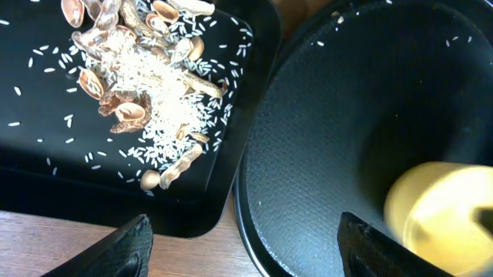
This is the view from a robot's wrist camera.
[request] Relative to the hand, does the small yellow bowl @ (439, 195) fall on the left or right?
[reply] right
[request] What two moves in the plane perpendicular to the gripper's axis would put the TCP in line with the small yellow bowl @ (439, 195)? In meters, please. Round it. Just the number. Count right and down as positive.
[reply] 0.20, 0.09
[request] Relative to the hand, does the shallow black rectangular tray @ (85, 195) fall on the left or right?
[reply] left
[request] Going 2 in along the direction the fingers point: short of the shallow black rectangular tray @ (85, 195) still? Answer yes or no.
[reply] Yes
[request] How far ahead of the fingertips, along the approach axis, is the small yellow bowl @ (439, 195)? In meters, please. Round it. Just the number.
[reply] 0.13
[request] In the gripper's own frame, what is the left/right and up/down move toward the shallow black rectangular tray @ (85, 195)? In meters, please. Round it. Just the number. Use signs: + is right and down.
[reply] -0.13, 0.06
